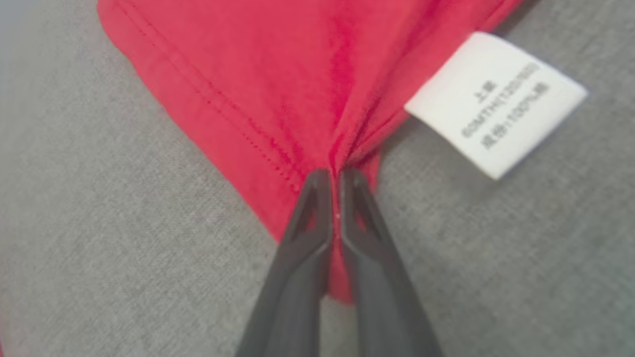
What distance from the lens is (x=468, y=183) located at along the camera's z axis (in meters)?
0.100

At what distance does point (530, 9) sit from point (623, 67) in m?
0.028

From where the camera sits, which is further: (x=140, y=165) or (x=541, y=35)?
(x=140, y=165)

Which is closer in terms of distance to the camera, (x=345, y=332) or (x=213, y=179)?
(x=345, y=332)

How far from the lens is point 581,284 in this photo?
0.282 ft

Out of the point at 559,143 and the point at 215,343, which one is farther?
the point at 215,343

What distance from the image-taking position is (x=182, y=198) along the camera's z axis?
13.8cm

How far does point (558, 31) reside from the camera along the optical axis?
0.097m

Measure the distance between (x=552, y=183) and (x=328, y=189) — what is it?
54 millimetres

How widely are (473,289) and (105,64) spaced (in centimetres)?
18.5

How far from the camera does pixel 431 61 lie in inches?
3.91

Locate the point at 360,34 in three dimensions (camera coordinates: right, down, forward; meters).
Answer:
(0.013, -0.043, 0.112)

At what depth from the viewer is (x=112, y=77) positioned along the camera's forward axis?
18.0 centimetres

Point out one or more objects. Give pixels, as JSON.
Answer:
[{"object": "white tag", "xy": [495, 104]}]

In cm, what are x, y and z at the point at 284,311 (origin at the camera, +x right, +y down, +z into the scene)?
(-0.5, 2.1, 6.7)

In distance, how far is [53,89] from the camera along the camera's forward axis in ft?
0.675

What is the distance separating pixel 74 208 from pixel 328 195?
0.124m

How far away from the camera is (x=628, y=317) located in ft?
0.268
